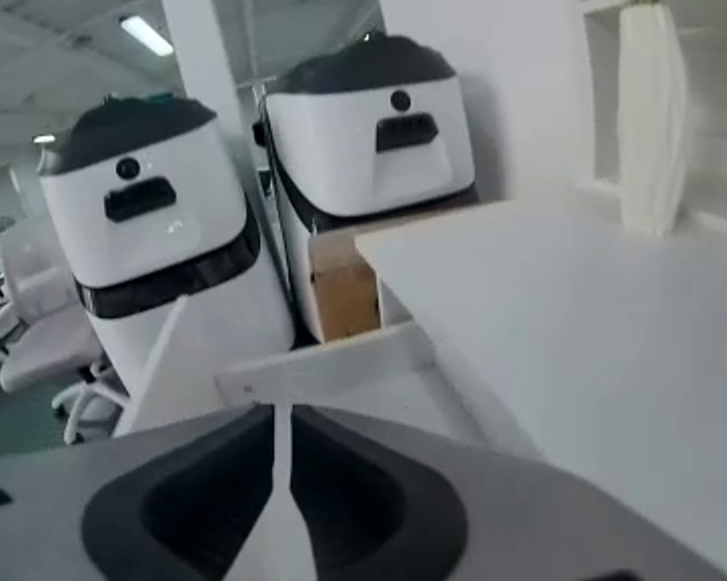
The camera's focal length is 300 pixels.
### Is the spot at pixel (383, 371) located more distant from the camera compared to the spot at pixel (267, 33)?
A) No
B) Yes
A

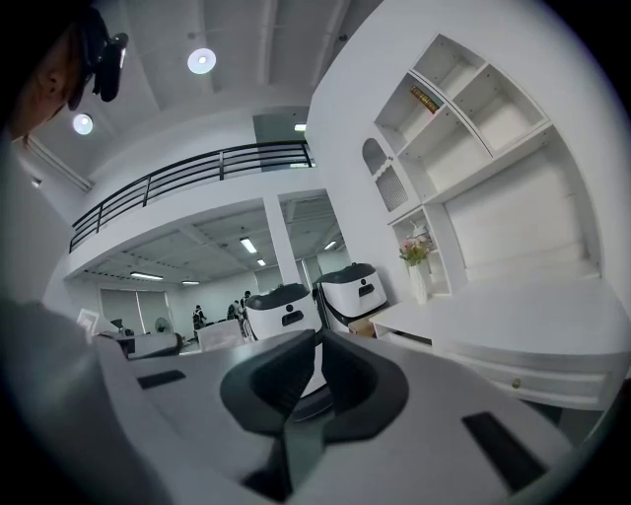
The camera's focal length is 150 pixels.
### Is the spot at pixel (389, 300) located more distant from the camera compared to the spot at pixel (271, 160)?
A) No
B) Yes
A

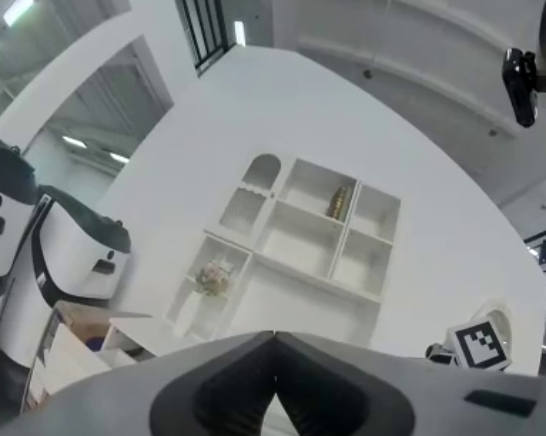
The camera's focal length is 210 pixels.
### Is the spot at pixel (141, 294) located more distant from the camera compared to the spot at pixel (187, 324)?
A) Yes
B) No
A

